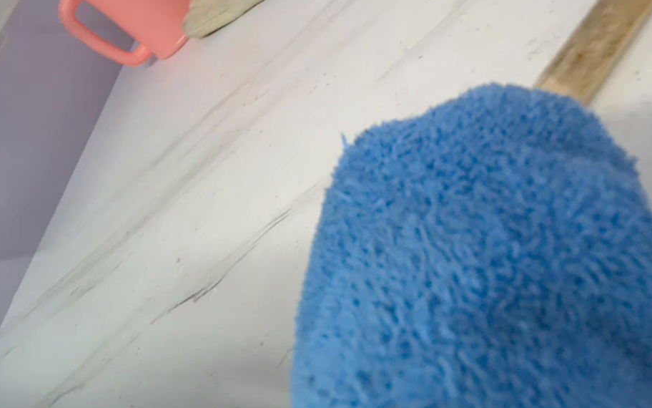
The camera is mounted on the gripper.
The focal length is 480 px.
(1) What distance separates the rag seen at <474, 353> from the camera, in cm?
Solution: 5.4 cm
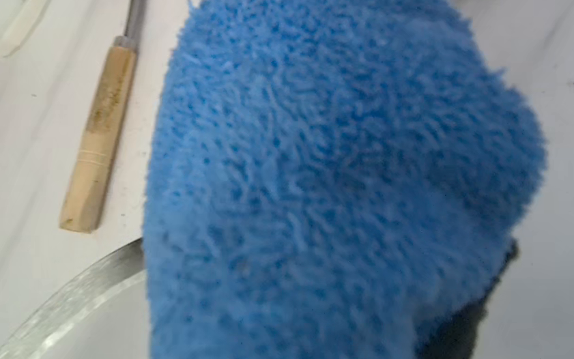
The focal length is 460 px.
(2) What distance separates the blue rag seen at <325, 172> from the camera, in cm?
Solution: 6.3 cm
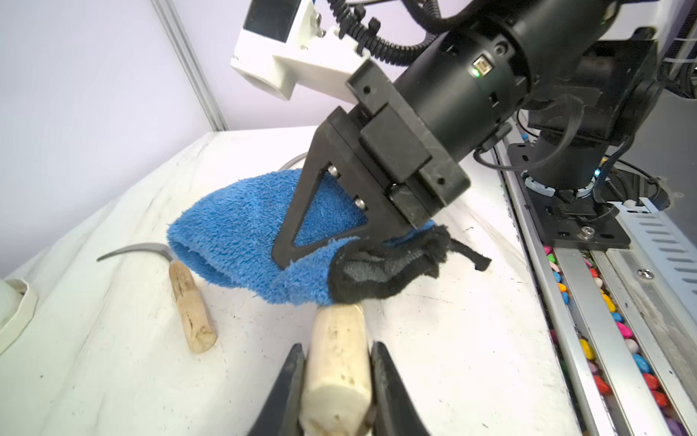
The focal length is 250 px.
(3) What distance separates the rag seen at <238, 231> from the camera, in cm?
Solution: 14.5 cm
